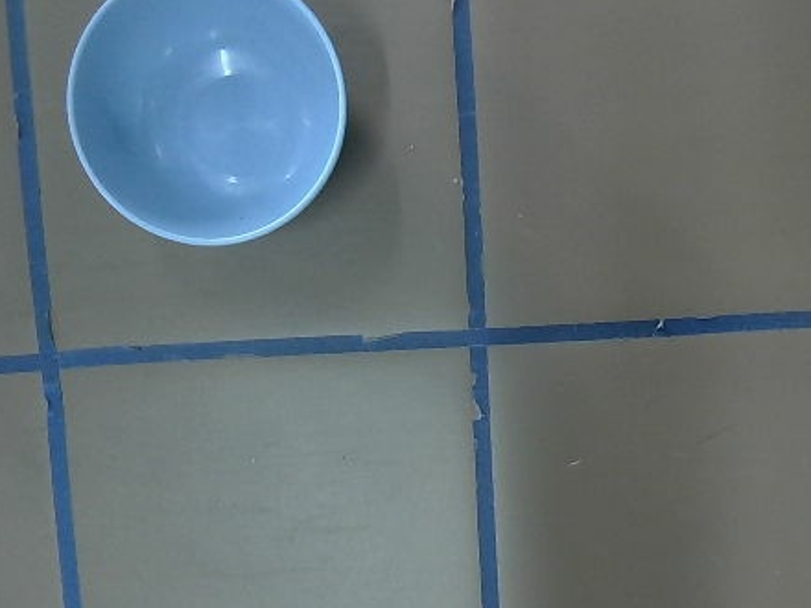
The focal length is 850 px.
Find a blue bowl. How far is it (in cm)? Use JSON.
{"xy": [207, 102], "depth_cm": 45.7}
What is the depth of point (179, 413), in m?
0.484
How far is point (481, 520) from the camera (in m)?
0.488
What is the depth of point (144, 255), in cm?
47.5
